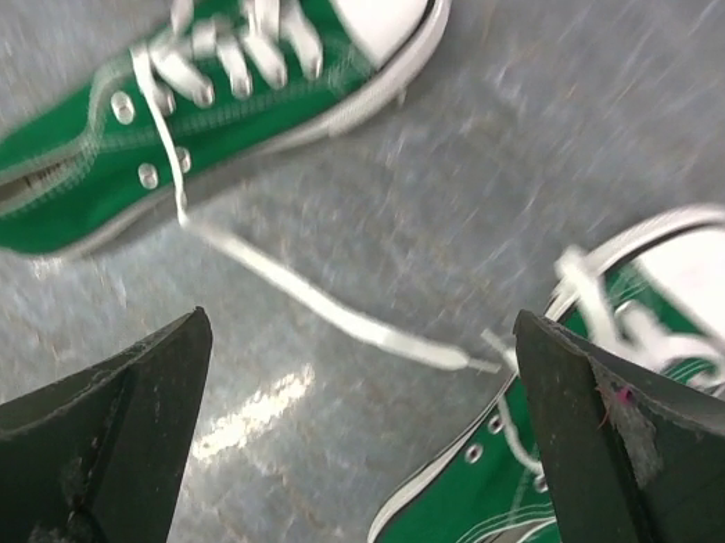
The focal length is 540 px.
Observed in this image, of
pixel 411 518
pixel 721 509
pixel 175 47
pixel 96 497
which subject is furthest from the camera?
pixel 411 518

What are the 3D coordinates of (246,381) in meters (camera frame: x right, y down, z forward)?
(-0.063, 0.060, 0.298)

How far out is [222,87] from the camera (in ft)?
0.785

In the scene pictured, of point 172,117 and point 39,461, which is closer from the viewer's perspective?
point 39,461

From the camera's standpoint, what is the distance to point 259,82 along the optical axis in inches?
9.60

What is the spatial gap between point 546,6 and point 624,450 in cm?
27.1

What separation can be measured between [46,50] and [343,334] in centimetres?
22.5

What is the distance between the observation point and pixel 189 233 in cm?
29.5

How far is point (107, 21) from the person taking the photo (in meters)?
0.291

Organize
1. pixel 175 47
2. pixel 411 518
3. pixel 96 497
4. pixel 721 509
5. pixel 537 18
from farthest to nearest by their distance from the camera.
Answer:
pixel 537 18 > pixel 411 518 > pixel 175 47 > pixel 96 497 > pixel 721 509

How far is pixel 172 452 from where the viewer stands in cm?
12.2

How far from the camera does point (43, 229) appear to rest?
25.2 cm

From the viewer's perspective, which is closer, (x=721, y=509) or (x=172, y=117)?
(x=721, y=509)

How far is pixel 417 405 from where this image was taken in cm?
29.7

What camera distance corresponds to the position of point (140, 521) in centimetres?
10.6

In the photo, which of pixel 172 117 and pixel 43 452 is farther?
pixel 172 117

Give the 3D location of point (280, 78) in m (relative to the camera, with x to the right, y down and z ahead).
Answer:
(-0.037, -0.088, 0.244)

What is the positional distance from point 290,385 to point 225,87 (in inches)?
6.19

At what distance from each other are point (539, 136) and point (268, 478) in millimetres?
239

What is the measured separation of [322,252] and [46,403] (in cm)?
21.1

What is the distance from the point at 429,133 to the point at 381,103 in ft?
0.111

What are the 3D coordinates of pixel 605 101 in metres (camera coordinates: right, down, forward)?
(0.132, -0.093, 0.289)

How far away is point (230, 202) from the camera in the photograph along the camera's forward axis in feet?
0.966
